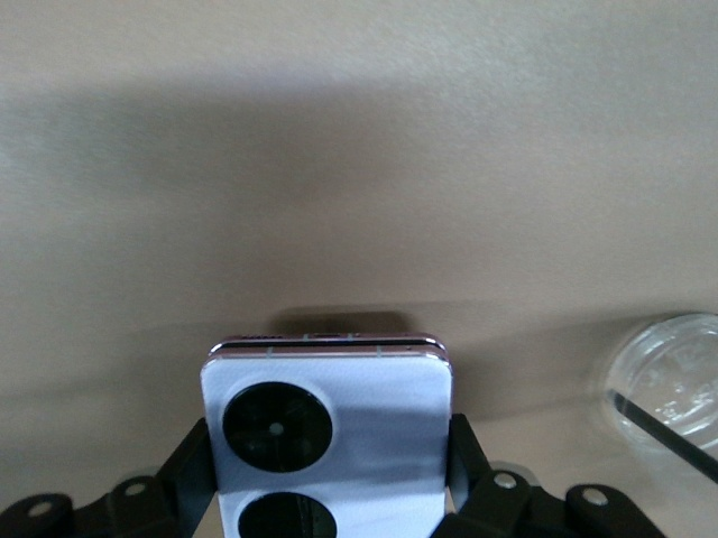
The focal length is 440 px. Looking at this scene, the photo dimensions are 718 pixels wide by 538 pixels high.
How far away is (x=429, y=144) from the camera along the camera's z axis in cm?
13.7

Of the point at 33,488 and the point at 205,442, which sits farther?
the point at 33,488

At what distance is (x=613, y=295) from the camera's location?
0.157 m

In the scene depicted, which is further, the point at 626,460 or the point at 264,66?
the point at 626,460

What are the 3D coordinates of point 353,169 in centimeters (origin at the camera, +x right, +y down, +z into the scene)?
(-0.2, -3.2, 13.8)

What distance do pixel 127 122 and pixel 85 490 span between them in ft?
0.481

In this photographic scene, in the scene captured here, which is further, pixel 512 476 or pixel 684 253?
pixel 684 253

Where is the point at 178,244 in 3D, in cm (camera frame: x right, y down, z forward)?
(-6.1, -0.9, 14.3)

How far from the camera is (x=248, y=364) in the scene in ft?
0.407

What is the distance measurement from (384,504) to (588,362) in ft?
0.307

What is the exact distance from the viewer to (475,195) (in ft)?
0.469

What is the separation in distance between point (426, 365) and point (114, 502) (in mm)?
86

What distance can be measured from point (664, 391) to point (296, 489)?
0.145 metres

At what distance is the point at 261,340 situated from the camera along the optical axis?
0.133m

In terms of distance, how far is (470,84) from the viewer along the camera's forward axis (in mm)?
132

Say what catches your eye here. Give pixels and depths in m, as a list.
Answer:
- phone (325, 414): 0.127 m

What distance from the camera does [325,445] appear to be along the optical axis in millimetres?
130

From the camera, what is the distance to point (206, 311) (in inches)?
5.96
